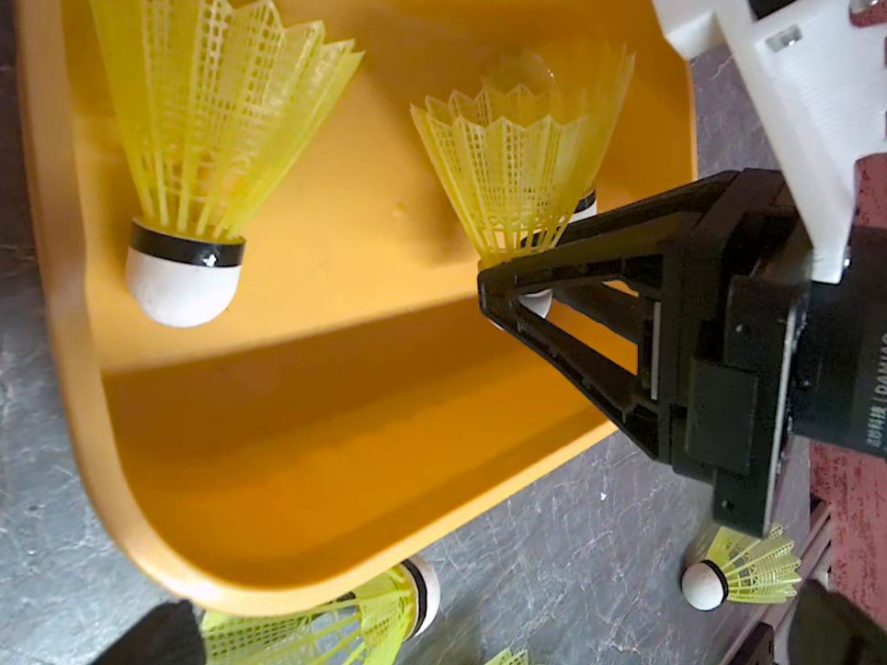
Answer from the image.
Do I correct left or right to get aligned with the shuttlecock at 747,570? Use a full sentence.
The side of the gripper that the shuttlecock at 747,570 is on is the right.
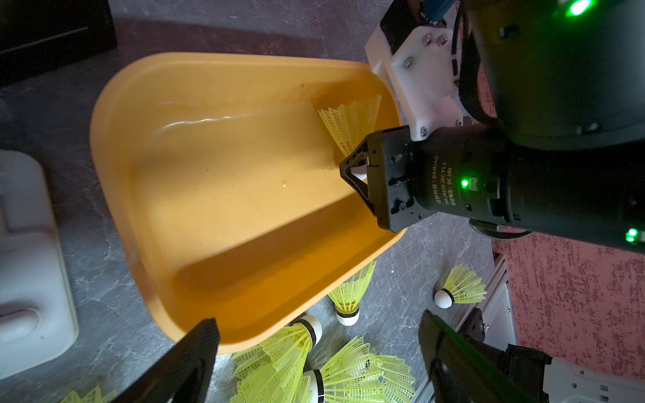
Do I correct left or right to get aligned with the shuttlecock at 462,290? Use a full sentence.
The side of the gripper that the shuttlecock at 462,290 is on is the right.
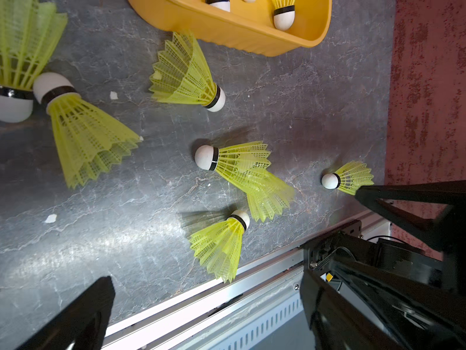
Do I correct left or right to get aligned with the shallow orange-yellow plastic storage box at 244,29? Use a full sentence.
The side of the gripper that the shallow orange-yellow plastic storage box at 244,29 is on is the right.
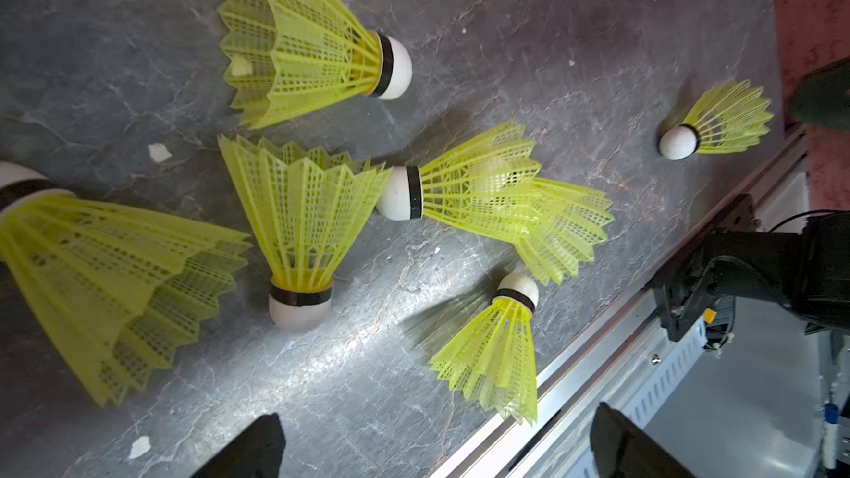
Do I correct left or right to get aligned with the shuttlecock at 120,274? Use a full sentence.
The side of the gripper that the shuttlecock at 120,274 is on is the left.
